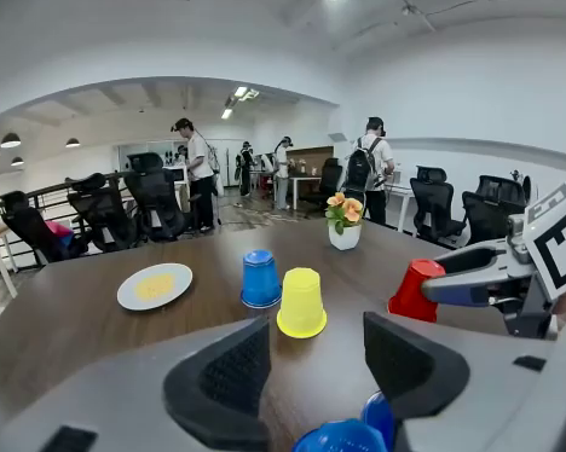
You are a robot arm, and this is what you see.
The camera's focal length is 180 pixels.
Going straight from the point at (409, 77) to the yellow cup near (301, 303) covers 9.9 feet.
The camera sees the yellow cup near (301, 303) at a depth of 0.7 feet.
The 3D distance between the point at (421, 276) and the point at (256, 76) comes to 9.6 feet.
Straight-line distance, the point at (390, 93) to the point at (279, 202): 9.6 feet.
In terms of distance to the camera, between the point at (409, 77) and the point at (295, 113) the larger belongs to the point at (295, 113).
